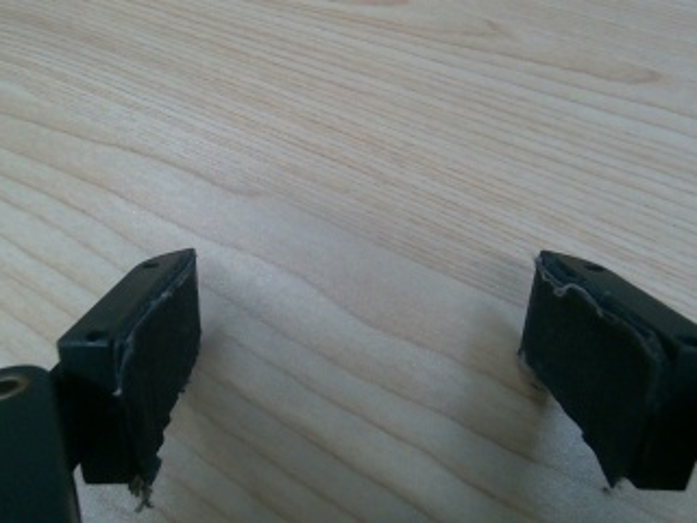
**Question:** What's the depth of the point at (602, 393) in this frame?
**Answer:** 0.071 metres.

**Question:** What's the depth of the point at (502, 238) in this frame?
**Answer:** 0.121 metres.

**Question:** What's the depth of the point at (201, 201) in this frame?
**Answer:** 0.121 metres.

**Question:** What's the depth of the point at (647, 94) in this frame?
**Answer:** 0.147 metres.

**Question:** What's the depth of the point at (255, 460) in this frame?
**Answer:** 0.093 metres.

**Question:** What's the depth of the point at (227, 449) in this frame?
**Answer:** 0.094 metres.

